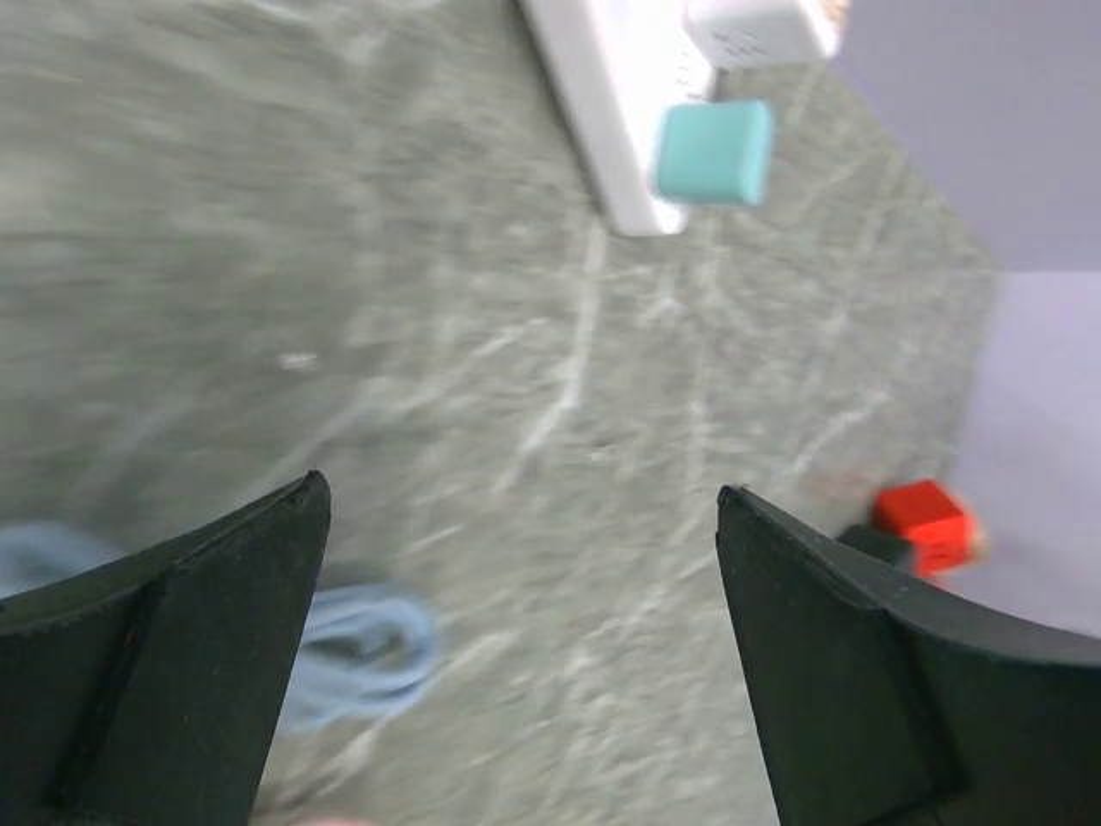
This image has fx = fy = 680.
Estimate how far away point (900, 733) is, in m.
0.072
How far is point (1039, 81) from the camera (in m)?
0.428
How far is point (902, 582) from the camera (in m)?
0.092
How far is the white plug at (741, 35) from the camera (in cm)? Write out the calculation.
Real span ≈ 6.5 cm
Edge pixels: (688, 35), (838, 35)
Span in pixels = 838 − 688 = 150 px
Depth = focal length × real span ÷ span in pixels = 680 × 6.5 ÷ 150 = 29.5 cm
